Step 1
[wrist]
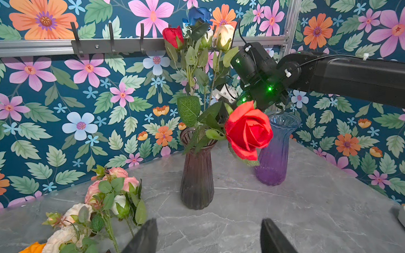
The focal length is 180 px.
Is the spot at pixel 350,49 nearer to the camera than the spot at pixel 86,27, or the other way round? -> The spot at pixel 86,27 is the nearer one.
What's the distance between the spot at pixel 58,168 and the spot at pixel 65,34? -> 36.0 cm or so.
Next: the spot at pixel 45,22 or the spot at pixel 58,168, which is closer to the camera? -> The spot at pixel 45,22 is closest.
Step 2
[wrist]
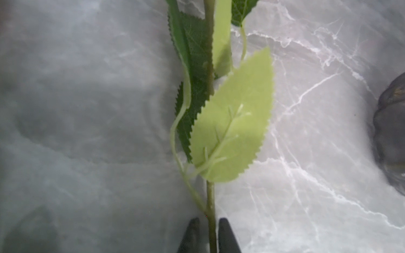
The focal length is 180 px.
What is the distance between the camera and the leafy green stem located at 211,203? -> Depth: 9.5 cm.
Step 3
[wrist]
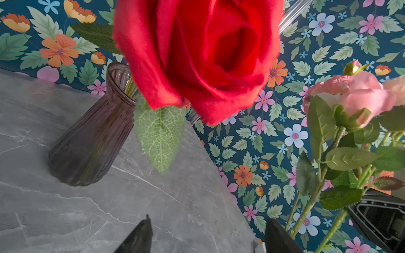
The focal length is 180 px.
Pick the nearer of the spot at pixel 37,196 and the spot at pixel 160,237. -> Closer: the spot at pixel 37,196
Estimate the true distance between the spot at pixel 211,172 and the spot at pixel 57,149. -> Estimated: 54.4 cm.
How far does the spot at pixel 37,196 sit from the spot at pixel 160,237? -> About 23.8 cm, straight-line.
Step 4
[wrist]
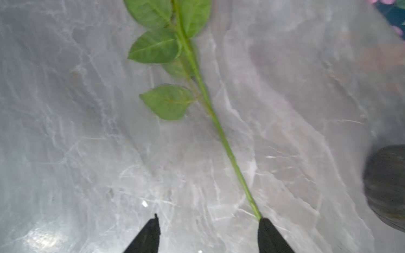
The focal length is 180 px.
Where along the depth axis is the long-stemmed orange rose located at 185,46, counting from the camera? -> It's about 18.8 cm away.
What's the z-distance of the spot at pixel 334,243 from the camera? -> That's 21.8 cm.
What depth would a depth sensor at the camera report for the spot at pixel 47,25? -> Roughly 16.8 cm from the viewpoint.
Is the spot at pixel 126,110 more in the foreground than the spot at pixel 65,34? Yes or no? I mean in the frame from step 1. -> No.
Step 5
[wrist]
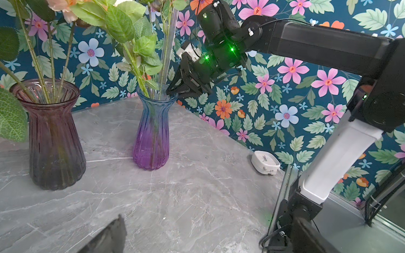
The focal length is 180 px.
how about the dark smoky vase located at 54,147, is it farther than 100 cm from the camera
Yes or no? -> No.
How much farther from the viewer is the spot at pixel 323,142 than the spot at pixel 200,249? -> by 27.3 cm
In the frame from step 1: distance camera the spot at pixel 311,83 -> It's about 29.8 cm away.
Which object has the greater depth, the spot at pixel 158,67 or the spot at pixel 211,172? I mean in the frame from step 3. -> The farther one is the spot at pixel 211,172.
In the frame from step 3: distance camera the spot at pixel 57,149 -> Its depth is about 33.9 cm.
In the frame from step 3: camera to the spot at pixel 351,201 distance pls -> Somewhere near 21.6 cm.
